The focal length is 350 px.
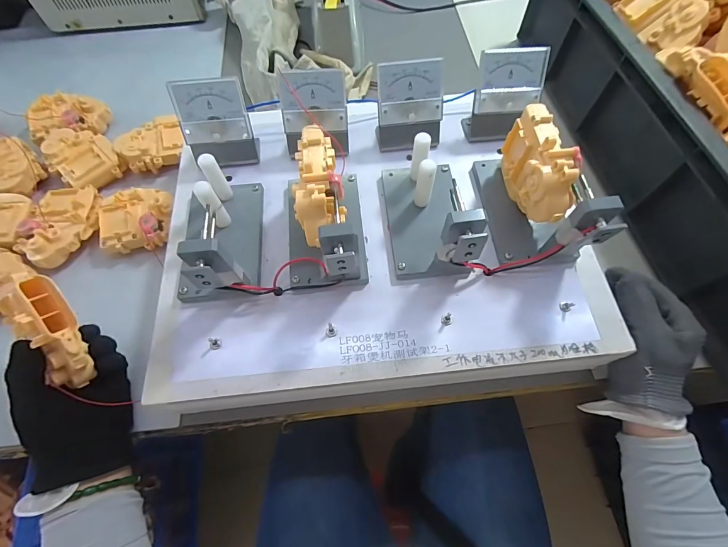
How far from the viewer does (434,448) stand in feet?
1.614

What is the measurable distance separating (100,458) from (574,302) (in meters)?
0.417

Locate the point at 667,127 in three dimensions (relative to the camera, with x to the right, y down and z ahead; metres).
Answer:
(0.290, -0.139, 0.338)

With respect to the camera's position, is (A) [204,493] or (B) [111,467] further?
(A) [204,493]

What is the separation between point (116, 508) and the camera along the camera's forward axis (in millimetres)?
283

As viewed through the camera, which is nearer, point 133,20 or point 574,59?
point 574,59

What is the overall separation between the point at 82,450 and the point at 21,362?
8.6 cm

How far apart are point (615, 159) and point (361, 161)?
30.4 centimetres

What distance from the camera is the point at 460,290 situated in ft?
1.018

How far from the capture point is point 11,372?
0.909ft

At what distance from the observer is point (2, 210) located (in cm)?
41.8

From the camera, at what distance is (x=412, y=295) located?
12.21 inches

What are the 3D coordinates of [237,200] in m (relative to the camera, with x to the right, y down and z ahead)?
(-0.125, -0.072, 0.349)

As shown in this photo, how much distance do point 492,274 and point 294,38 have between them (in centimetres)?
49.5

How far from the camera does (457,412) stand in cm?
46.6

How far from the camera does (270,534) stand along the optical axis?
0.438 m

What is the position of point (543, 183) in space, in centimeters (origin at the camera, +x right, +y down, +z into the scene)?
(13.9, -7.0, 27.2)

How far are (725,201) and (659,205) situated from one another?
7.3 cm

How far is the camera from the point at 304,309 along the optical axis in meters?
0.309

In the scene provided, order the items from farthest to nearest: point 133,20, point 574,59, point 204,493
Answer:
point 204,493, point 133,20, point 574,59

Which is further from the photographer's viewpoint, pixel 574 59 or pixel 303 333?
pixel 574 59

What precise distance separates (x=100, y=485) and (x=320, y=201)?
0.287 m

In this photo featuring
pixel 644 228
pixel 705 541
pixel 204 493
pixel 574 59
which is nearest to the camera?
pixel 705 541
